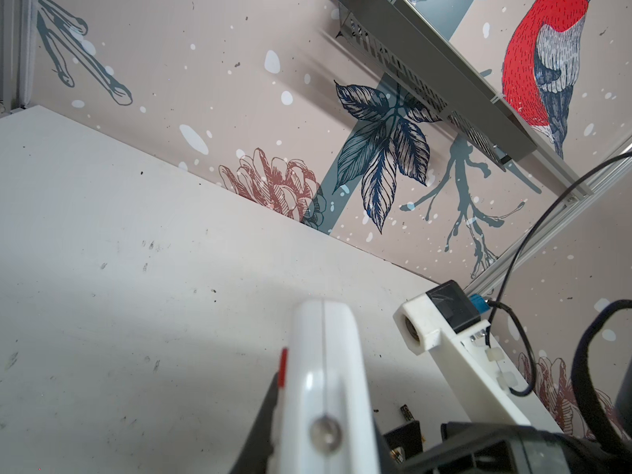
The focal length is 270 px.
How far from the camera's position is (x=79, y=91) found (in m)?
0.444

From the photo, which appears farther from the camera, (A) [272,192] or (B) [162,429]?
(A) [272,192]

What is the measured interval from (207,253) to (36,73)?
401 mm

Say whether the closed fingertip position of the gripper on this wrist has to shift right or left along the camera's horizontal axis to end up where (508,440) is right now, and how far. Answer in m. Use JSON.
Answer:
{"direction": "right", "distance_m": 0.076}

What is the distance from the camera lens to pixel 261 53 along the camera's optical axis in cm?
46.7

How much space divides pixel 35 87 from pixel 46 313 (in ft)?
1.381

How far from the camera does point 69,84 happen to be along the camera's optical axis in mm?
436

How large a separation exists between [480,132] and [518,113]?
273 mm

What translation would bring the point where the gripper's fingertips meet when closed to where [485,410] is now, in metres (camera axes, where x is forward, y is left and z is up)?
(0.063, -0.100, -0.045)

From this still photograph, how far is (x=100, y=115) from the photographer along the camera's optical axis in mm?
467

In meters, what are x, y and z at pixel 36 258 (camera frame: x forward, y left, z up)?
(0.259, 0.276, -0.020)

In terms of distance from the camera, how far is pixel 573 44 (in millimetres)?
546

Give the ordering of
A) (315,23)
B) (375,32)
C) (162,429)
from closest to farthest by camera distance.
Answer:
(162,429), (375,32), (315,23)

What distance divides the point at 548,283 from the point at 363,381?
94.3 centimetres

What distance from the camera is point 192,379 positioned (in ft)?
0.855

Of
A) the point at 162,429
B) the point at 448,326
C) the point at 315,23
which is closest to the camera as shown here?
the point at 448,326

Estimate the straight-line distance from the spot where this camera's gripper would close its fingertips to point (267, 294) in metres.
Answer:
0.312

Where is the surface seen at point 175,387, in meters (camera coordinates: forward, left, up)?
(0.248, 0.131, -0.130)

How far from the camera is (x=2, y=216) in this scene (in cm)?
26.9

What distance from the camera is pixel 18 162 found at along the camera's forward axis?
1.056ft

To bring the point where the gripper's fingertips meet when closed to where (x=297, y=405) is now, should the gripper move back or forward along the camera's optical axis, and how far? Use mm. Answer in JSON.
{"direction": "back", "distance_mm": 34}

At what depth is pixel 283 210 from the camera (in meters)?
0.640

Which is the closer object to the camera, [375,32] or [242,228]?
[375,32]

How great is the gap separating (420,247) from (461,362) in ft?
2.168

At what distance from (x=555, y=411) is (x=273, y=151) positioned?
2.903ft

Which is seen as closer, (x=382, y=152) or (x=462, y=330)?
(x=462, y=330)

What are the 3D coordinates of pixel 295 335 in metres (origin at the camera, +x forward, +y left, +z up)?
(0.071, 0.006, -0.024)
